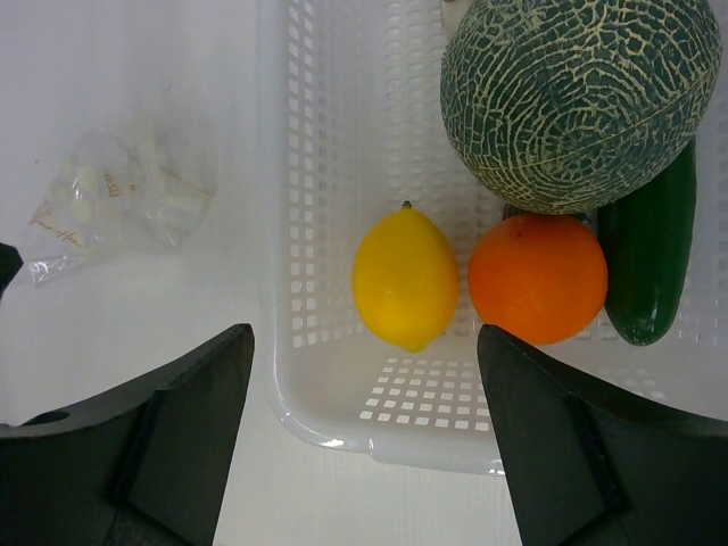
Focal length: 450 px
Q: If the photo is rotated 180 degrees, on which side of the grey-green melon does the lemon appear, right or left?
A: Right.
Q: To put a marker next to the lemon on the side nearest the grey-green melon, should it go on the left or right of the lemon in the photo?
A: Right.
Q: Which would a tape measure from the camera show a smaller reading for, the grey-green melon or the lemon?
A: The grey-green melon.
